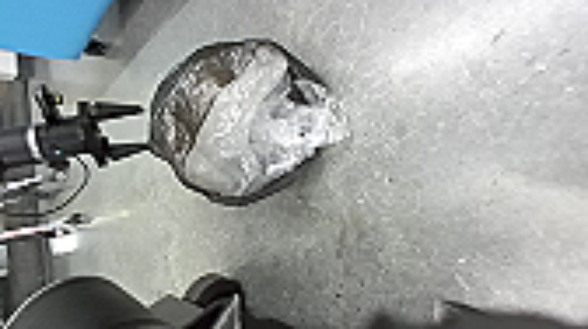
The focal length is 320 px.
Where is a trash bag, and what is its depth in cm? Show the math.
Location: (246, 117)
Edge pixels: (177, 168), (302, 67)
Apparent size = √((302 - 177)² + (168 - 67)²) = 161 px
Actual size ≈ 26.2 cm
Depth = focal length × actual size / apparent size = 320 × 26.2 / 161 = 52.1 cm
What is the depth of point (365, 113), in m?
0.520
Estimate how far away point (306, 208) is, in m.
0.608
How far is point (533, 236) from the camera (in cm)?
37.8
